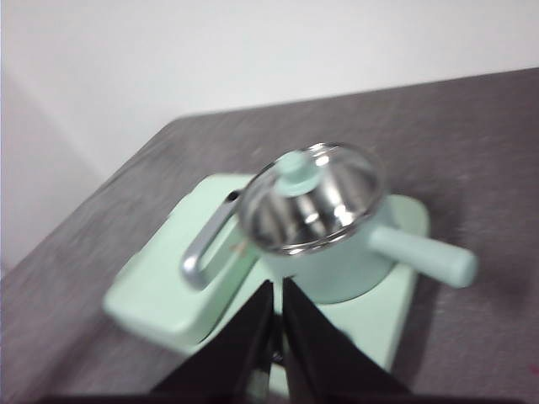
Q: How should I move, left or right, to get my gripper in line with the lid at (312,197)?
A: Right.
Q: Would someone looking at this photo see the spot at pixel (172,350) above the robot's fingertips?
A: No.
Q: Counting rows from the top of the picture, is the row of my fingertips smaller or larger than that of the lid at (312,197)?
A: Larger.
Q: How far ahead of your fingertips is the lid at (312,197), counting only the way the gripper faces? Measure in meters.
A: About 0.261 meters.
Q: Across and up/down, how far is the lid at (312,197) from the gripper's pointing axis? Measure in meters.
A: 0.037 meters to the right, 0.066 meters down.
